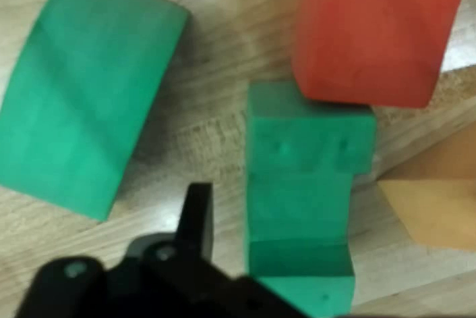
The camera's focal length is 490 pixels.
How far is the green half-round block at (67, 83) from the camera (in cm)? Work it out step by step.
Physical span ≈ 3.6 cm
Endpoints: (16, 63), (145, 115)
Span in pixels = √((145 − 16)² + (115 − 63)²) = 139 px
Depth = focal length × physical span ÷ span in pixels = 490 × 3.6 ÷ 139 = 12.7 cm
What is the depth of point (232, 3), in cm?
16.5
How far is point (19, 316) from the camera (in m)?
0.09
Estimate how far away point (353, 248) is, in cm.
20.7
